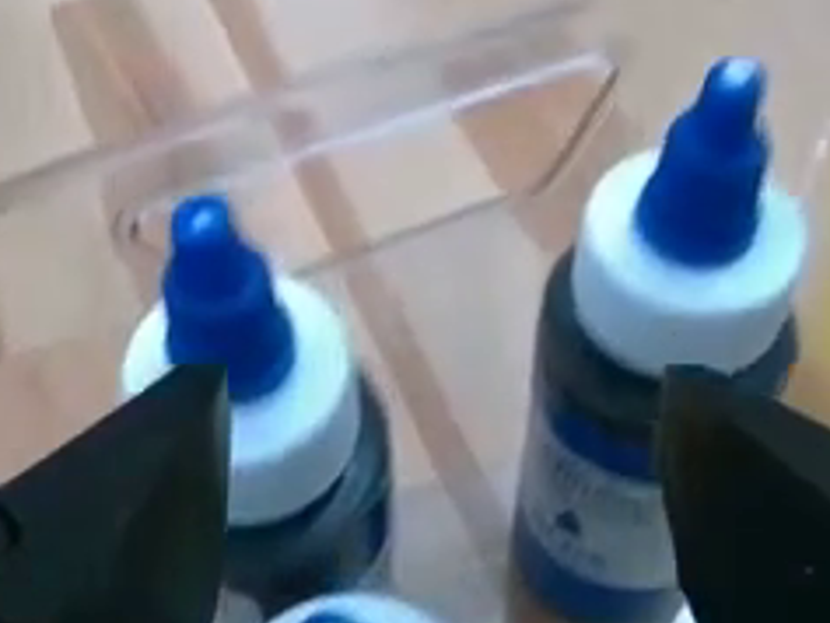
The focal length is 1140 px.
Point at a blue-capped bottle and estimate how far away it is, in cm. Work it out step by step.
Position in the image: (670, 285)
Edges: (549, 286), (773, 395)
Size in the image = sqrt((773 - 549)**2 + (395 - 286)**2) = 249 px
Physical size ~ 3.1 cm
Distance = focal length * physical size / size in the image = 1140 * 3.1 / 249 = 14.2 cm
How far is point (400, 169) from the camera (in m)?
0.277
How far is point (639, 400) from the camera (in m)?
0.146
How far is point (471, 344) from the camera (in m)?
0.245
